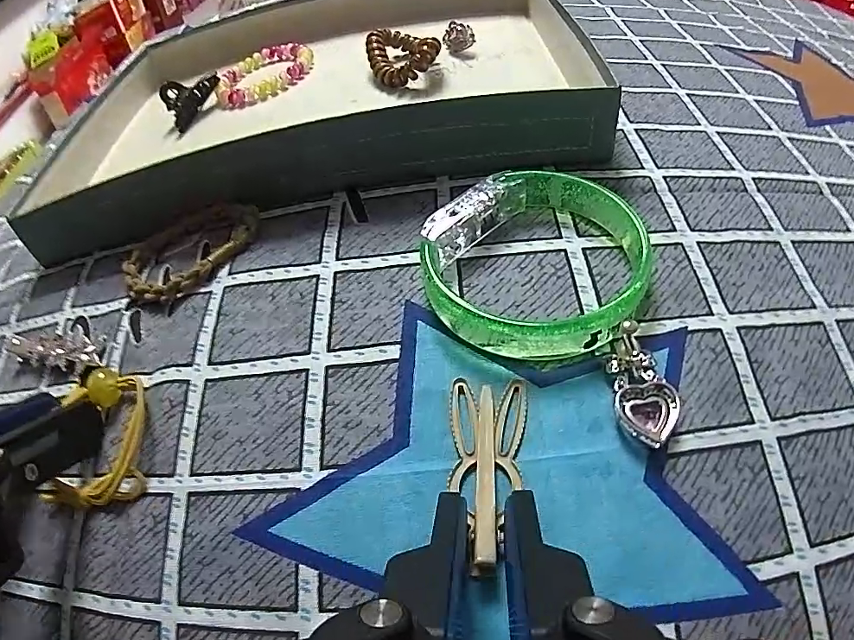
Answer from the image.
Of the silver heart pendant @ (646, 408) and the orange star @ (832, 96), the one sitting further away is the orange star.
The scene depth at the blue star @ (607, 502) is 13.0 centimeters.
The real width of the silver heart pendant @ (646, 408) is roughly 1.8 centimeters.
In the real scene, the silver heart pendant @ (646, 408) and the orange star @ (832, 96) are separated by 28.2 centimeters, point to point.
